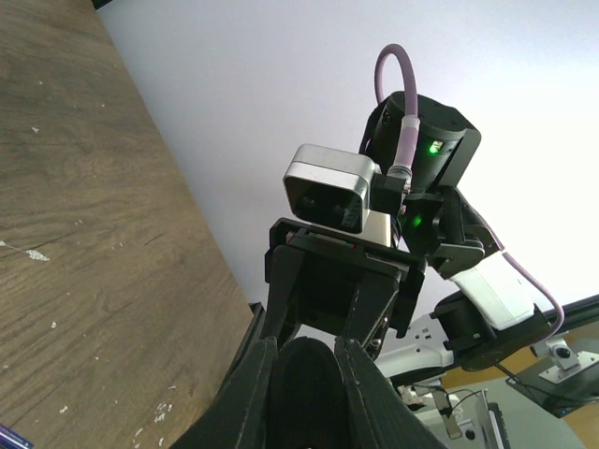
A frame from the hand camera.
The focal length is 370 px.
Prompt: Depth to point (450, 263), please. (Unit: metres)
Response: 0.301 m

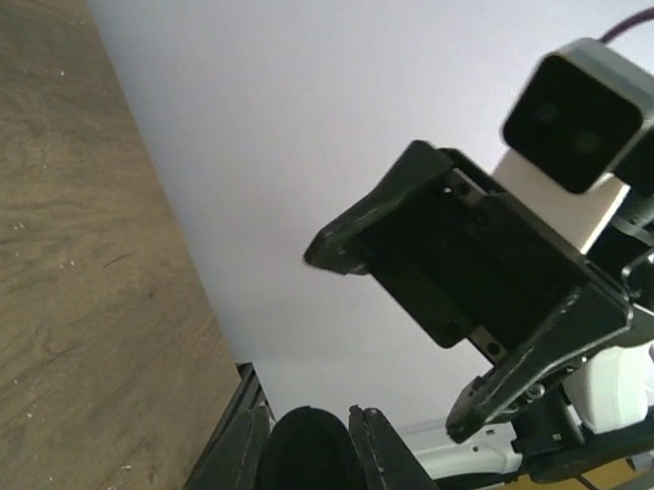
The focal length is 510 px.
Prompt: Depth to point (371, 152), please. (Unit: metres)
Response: 0.789 m

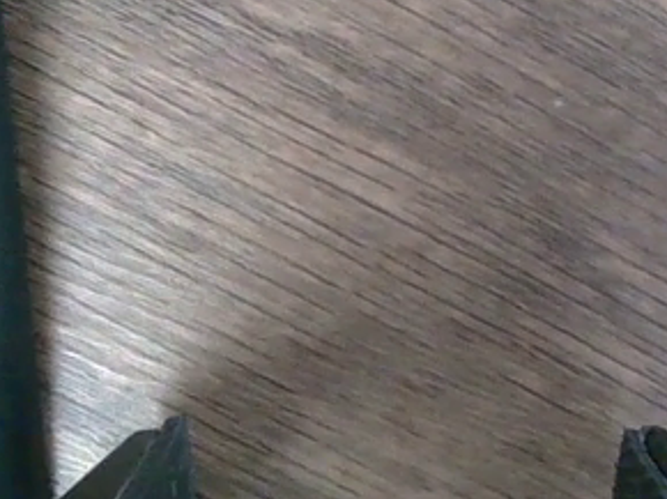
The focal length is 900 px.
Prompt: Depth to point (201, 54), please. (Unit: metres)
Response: 0.100 m

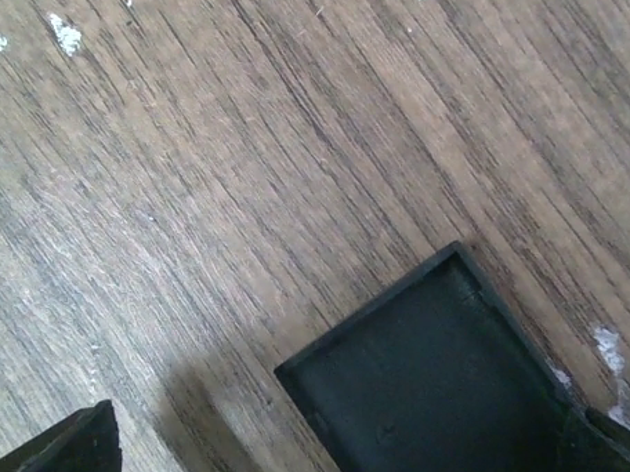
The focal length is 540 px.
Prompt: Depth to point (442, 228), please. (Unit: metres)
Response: 0.101 m

